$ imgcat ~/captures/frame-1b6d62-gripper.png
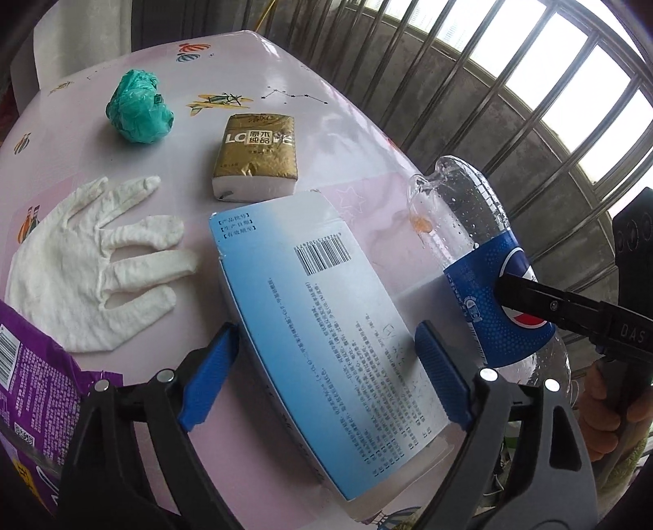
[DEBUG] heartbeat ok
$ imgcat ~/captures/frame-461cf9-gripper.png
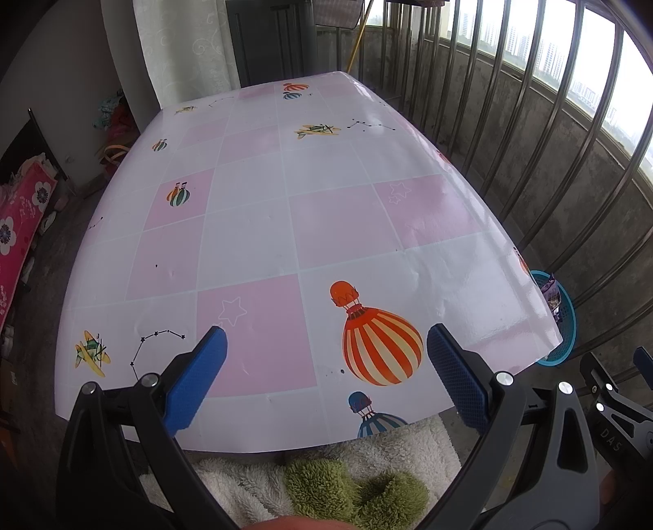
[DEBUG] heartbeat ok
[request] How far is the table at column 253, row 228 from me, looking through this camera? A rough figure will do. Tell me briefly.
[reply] Roughly 25 cm.
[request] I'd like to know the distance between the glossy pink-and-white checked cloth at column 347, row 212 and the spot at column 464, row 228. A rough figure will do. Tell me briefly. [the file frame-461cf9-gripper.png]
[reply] I'd say 13 cm.
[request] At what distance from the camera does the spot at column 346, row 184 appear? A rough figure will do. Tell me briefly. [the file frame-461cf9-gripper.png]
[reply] Roughly 28 cm from the viewpoint.
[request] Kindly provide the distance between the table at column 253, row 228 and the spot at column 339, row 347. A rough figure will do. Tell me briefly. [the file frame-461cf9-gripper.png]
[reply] Roughly 15 cm.
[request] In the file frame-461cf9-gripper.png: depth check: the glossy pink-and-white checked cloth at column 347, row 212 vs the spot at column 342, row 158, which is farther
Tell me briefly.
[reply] I think the spot at column 342, row 158.
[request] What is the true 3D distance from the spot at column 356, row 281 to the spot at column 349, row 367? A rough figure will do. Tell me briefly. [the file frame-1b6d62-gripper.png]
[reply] Approximately 4 cm.
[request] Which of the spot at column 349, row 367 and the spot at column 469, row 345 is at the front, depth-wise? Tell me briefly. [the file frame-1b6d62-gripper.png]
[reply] The spot at column 349, row 367 is nearer the lens.
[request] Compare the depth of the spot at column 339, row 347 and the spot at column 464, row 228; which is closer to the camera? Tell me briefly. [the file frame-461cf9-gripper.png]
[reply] the spot at column 339, row 347
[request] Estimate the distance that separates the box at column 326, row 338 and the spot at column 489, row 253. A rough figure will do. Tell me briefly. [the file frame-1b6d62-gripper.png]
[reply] Somewhere around 11 cm.
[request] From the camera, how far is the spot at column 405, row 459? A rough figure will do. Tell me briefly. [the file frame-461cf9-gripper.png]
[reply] I'd estimate 16 cm.
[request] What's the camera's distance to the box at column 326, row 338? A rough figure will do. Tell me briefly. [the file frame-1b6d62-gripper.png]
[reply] I'd estimate 10 cm.
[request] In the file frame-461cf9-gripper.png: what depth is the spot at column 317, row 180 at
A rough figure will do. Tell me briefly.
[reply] Close to 28 cm.
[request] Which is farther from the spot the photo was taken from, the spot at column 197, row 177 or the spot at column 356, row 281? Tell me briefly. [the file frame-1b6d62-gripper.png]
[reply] The spot at column 197, row 177 lies farther out.
